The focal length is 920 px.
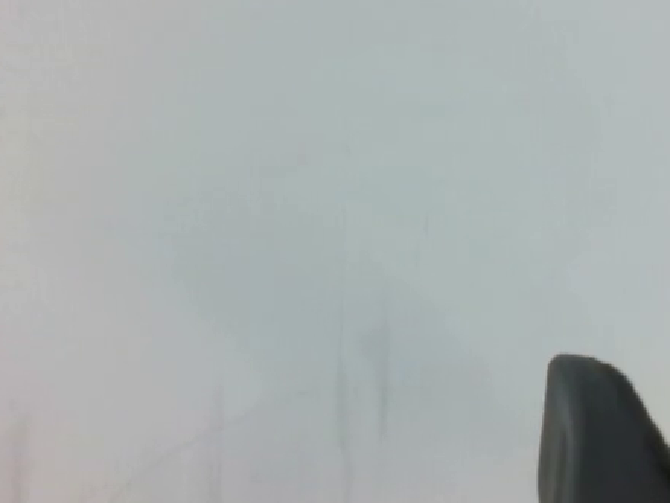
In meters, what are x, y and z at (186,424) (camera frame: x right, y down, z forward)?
(-0.038, 0.045, 0.240)

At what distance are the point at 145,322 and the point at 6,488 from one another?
1.84 inches

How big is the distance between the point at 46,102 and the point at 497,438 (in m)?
0.23

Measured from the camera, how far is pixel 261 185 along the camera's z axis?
229 millimetres

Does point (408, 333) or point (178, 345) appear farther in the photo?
point (408, 333)

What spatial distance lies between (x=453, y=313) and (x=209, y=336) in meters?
0.10

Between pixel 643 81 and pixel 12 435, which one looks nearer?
pixel 12 435

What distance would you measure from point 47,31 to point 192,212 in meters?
0.06

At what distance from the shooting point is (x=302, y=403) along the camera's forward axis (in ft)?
0.89

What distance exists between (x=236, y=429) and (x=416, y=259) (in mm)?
76

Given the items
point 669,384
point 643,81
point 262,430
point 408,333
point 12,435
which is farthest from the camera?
point 669,384

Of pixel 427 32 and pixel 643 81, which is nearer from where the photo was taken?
pixel 427 32

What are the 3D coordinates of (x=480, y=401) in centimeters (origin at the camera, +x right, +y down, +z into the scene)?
(5.3, 5.5, 34.0)

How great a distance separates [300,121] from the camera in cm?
23.0

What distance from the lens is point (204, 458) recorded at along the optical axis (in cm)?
25.0

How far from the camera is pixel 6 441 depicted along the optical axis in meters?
0.20

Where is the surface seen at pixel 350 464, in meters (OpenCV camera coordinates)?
(0.005, 0.068, 0.298)

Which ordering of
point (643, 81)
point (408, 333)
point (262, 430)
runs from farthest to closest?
point (643, 81)
point (408, 333)
point (262, 430)

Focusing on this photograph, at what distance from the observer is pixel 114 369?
21.8 cm

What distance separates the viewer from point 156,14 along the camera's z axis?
192 mm

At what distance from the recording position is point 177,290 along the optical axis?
22.2 centimetres

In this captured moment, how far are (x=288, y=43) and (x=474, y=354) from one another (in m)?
0.15

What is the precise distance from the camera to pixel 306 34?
22.2cm
